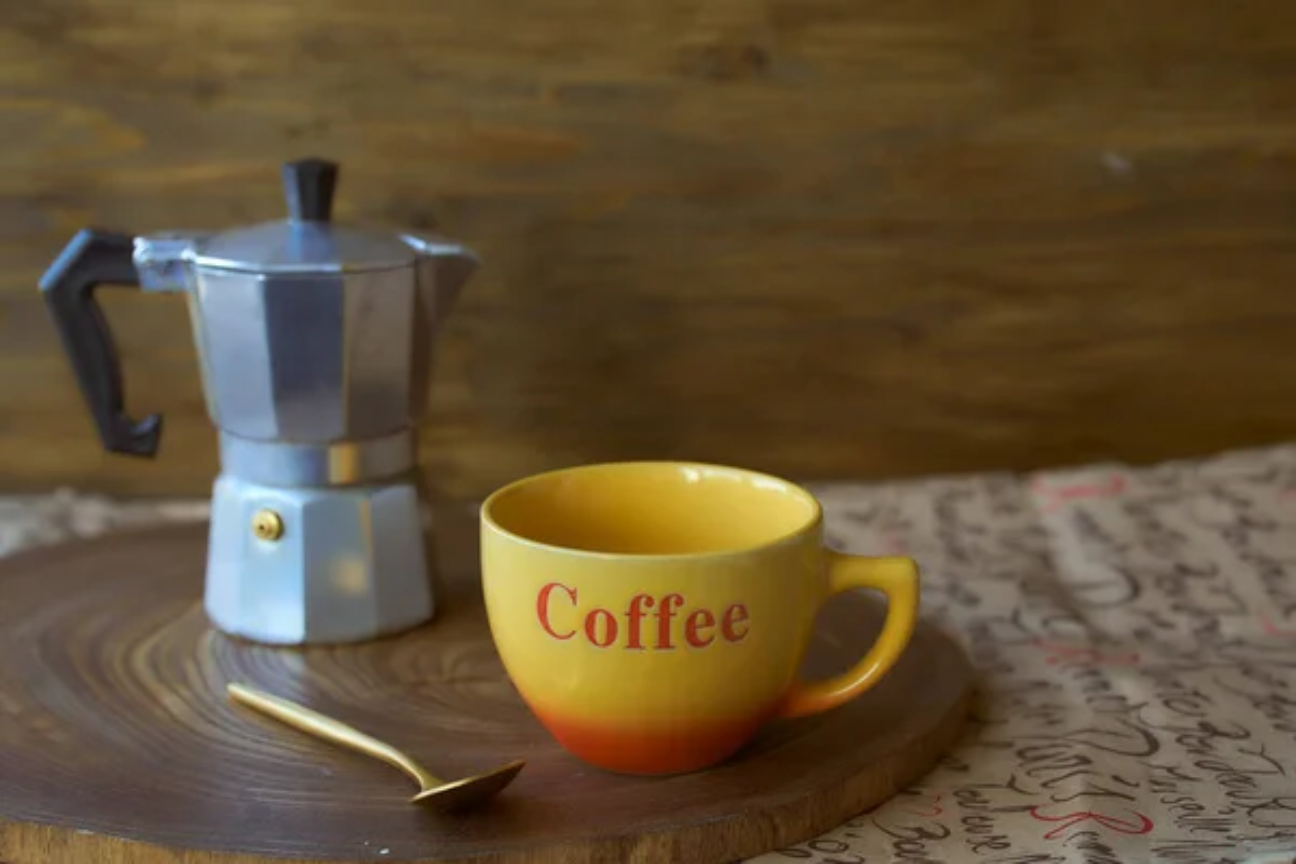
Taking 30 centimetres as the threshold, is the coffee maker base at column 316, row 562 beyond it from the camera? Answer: Yes.
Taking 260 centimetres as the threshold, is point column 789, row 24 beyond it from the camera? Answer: No.
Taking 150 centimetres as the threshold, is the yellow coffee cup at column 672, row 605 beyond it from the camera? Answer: No.
